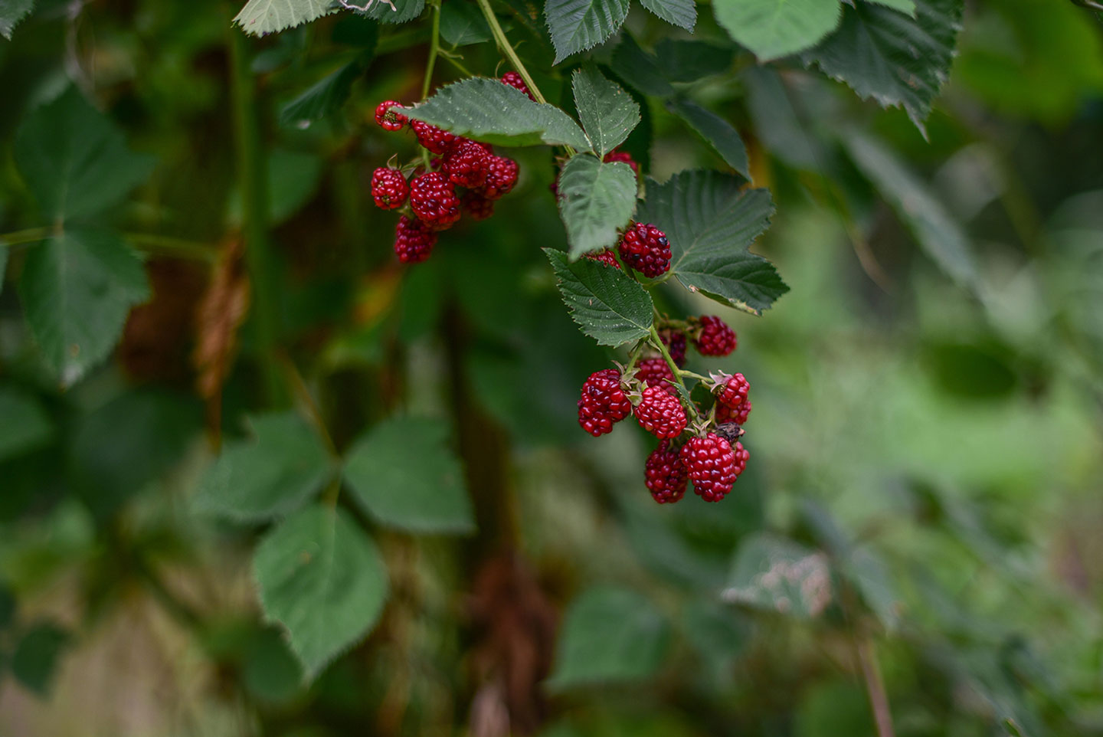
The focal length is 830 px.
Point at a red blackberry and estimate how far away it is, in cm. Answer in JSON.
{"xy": [602, 401], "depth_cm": 22.3}
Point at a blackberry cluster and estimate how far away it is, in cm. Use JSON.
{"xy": [438, 185], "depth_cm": 23.1}
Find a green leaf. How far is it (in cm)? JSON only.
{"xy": [498, 115], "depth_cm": 20.4}
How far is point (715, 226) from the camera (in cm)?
25.4
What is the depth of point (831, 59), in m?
0.262
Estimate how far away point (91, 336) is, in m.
0.309
